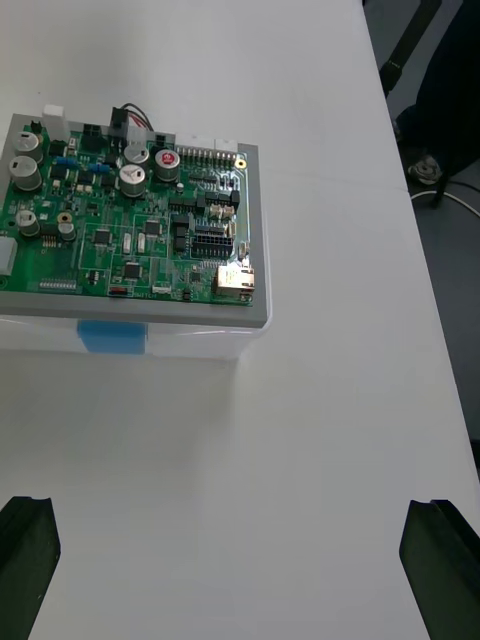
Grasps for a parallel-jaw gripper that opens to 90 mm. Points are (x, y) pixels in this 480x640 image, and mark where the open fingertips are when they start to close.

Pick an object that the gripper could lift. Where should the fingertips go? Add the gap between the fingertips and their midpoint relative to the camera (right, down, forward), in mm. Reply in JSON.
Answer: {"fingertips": [[232, 260], [232, 310]], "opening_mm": 38, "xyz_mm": [-2, -25, 268]}

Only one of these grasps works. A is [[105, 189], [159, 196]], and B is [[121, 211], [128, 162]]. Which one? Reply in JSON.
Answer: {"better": "A", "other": "blocked"}

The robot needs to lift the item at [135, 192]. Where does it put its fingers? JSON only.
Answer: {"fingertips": [[99, 172], [168, 198]]}

